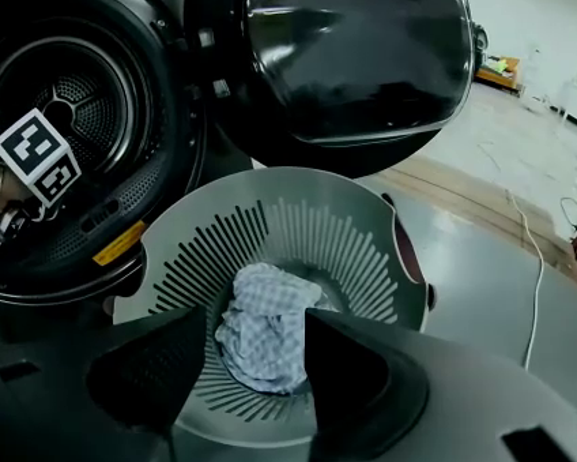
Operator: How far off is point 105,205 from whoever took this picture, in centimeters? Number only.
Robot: 25.1
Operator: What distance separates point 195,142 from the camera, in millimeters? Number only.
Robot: 293
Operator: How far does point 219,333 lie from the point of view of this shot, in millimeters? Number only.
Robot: 390
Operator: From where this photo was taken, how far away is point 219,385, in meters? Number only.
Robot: 0.321
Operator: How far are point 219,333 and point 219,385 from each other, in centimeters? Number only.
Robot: 10.3
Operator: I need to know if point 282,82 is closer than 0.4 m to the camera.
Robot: Yes.
